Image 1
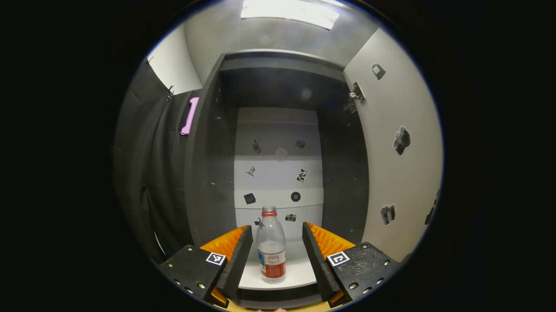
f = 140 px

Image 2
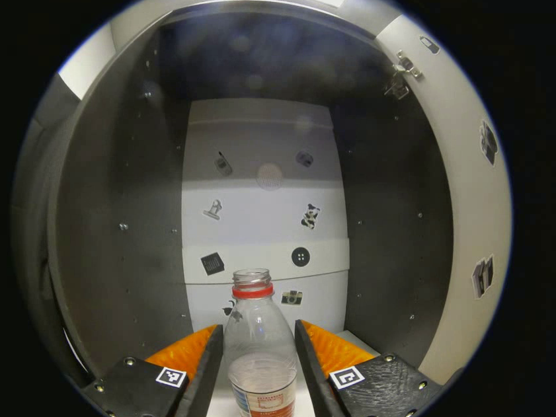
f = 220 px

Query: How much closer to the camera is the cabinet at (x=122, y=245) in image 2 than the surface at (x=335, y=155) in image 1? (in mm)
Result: 256
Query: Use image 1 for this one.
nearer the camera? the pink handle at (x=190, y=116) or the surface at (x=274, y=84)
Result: surface at (x=274, y=84)
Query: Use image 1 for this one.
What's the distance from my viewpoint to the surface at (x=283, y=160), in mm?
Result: 537
